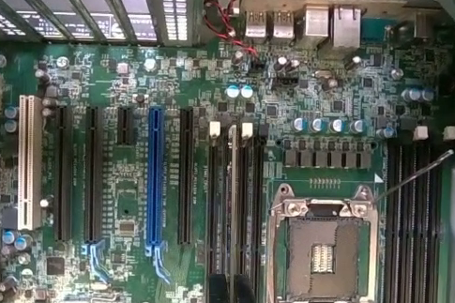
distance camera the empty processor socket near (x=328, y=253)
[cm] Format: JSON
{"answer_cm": 25.4}
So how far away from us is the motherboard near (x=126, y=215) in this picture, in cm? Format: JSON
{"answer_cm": 25.1}
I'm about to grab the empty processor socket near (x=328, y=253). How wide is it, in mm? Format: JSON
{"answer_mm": 48}
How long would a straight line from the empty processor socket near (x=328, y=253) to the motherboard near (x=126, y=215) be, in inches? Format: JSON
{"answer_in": 5.6}
